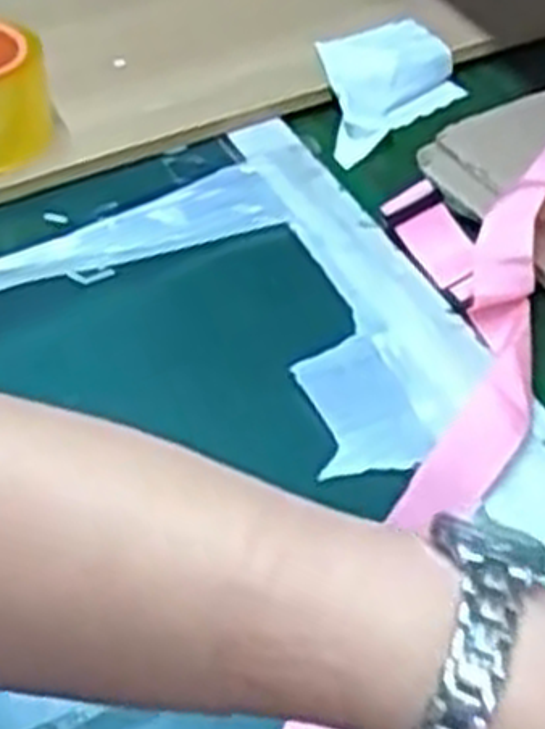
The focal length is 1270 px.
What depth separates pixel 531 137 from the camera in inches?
31.11

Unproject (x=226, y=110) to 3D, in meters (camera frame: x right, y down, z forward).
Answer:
(-0.031, -0.171, 0.842)

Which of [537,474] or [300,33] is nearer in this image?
[537,474]

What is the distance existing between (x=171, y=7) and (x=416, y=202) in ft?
1.089

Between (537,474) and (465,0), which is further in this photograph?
(465,0)

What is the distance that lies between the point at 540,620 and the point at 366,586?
0.040 m

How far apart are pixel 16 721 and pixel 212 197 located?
0.365 metres

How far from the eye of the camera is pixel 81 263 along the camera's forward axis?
73.7cm

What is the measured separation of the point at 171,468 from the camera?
32.0cm

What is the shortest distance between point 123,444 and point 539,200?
43.4cm

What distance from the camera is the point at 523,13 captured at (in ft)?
3.082

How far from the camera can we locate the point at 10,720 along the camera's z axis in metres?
0.527

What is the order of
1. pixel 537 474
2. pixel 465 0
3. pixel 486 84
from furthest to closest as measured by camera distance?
1. pixel 465 0
2. pixel 486 84
3. pixel 537 474

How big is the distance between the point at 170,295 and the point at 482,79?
290 millimetres

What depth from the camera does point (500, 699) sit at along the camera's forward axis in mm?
284

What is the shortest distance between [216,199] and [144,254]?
68mm

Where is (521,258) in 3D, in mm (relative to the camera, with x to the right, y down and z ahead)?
(132, -56, 677)

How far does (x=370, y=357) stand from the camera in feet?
2.183

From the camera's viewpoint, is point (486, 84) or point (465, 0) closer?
point (486, 84)

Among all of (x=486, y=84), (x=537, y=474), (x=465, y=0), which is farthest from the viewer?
(x=465, y=0)

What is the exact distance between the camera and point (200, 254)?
2.447 feet

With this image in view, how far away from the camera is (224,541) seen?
0.993ft

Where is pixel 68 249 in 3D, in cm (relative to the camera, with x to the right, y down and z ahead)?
(-12.3, -6.9, 75.4)
